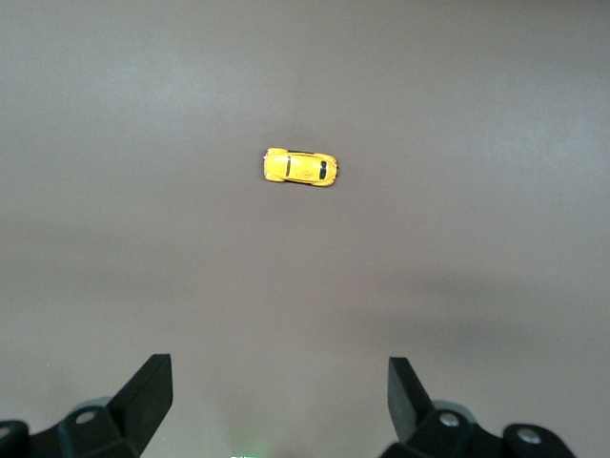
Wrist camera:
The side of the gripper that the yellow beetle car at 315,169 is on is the right.
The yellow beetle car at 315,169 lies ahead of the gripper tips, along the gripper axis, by 37.1 cm.
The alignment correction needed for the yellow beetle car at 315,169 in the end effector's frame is 2.5 cm right and 10.4 cm up.
